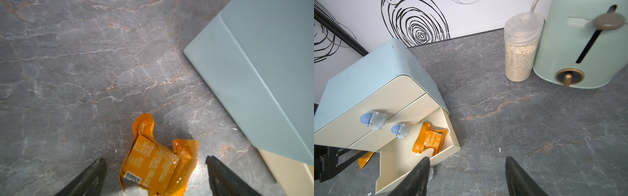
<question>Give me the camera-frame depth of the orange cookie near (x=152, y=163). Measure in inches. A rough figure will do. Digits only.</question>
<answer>4</answer>
